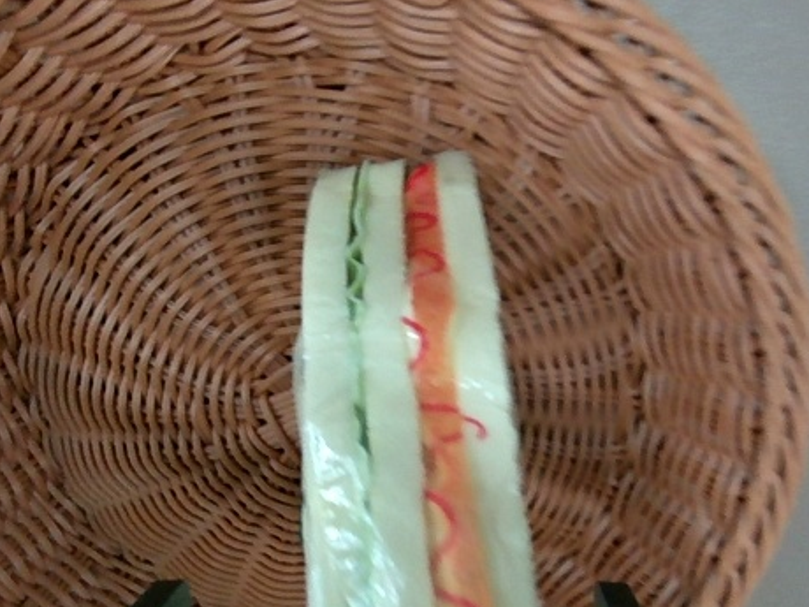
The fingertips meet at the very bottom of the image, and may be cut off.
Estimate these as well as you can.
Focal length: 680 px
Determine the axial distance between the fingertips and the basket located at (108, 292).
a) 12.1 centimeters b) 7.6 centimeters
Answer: b)
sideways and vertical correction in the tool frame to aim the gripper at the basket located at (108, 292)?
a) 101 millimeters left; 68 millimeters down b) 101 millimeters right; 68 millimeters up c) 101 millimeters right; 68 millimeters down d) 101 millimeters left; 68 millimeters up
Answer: d)
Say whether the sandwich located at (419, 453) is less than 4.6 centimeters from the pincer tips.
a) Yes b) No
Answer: a)
